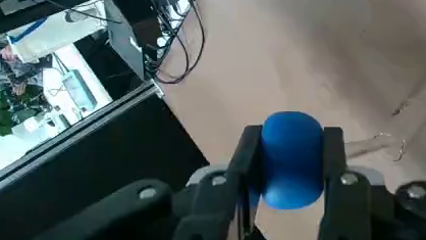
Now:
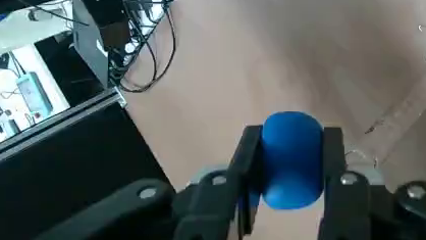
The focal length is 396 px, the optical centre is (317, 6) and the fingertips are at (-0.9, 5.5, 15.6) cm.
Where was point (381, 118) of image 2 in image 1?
[407, 100]
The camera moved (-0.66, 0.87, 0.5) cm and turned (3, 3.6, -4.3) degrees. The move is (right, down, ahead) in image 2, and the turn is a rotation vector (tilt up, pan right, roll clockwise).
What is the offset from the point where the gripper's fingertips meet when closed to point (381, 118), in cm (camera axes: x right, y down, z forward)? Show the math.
In image 1: (407, 100)
Lens distortion: small
With the camera's turn undone = (407, 100) rotated by (-3, -3.6, 4.3) degrees = (374, 127)
Disparity in y = 127 − 118 = 9 px, too small to triangulate
Depth ≈ 38.8 cm
Right of the camera = (x − centre x) × depth ÷ focal length = (381 − 317) × 38.8 ÷ 396 = 6.3 cm
Down from the camera = (y − centre y) × depth ÷ focal length = (118 − 6) × 38.8 ÷ 396 = 11.0 cm
From the fingertips = (right, down, depth) − fingertips = (6.3, 11.0, 38.8) − (-0.9, 5.5, 15.6) = (7.2, 5.5, 23.2) cm
Would the fingertips close on that exact spot? no
